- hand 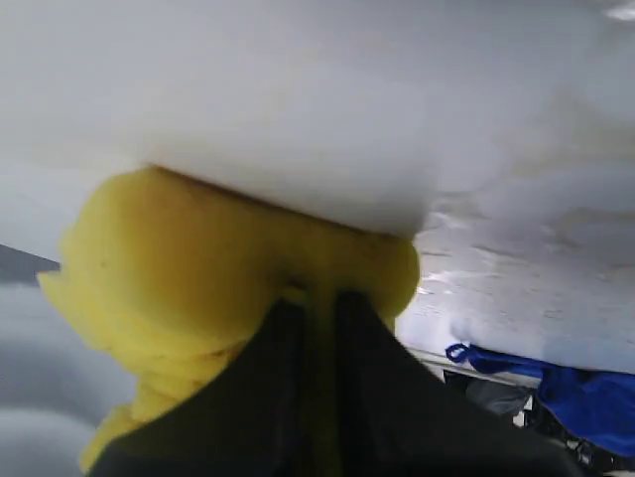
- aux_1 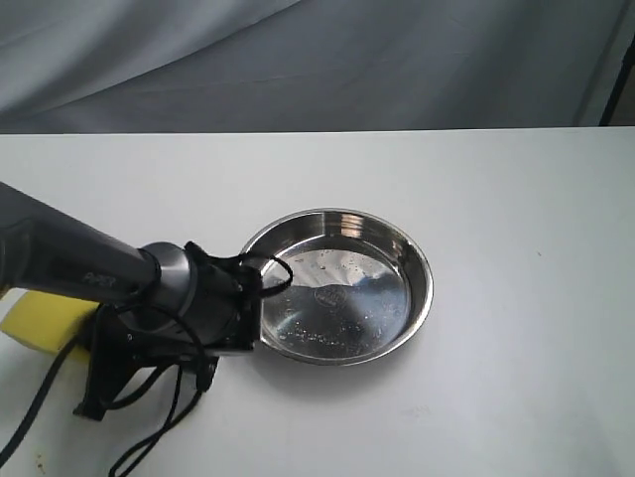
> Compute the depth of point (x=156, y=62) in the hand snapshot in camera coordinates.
around 2.6 inches
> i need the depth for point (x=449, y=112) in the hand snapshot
around 2.5 inches
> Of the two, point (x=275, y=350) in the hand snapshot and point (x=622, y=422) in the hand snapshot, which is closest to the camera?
point (x=275, y=350) in the hand snapshot
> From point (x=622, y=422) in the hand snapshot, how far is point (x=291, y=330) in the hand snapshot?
around 15.3 inches
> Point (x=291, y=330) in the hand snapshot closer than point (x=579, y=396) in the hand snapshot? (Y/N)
Y
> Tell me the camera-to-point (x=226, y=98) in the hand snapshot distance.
around 2.8 inches
